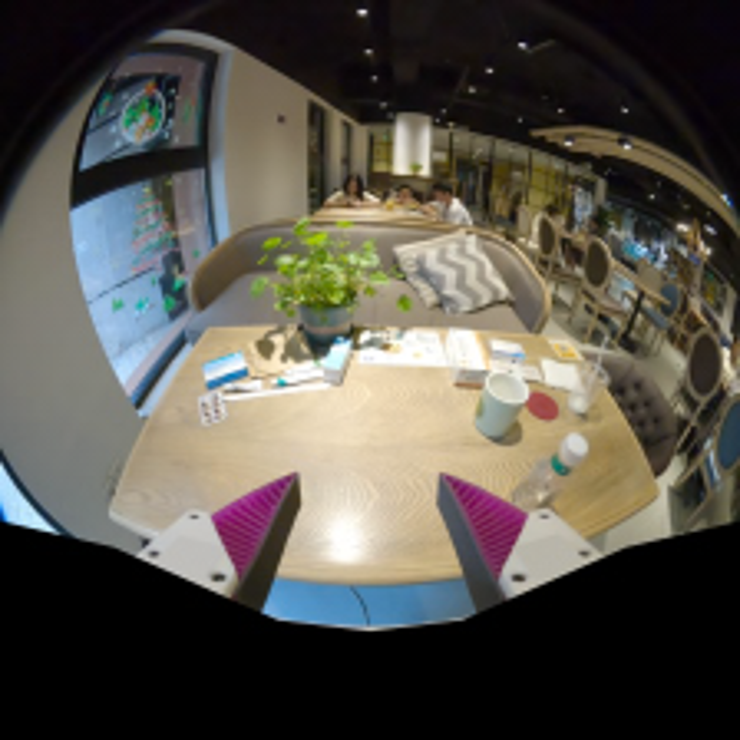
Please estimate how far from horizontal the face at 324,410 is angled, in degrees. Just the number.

0

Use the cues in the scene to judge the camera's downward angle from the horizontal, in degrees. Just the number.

40

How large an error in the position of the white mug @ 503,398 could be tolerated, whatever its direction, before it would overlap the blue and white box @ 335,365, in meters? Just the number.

0.273

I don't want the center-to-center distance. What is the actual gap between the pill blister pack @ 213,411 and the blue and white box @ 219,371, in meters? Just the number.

0.018

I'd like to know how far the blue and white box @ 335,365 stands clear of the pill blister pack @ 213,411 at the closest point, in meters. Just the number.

0.214

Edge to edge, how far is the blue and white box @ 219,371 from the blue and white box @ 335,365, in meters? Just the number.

0.175

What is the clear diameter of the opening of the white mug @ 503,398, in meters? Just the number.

0.078

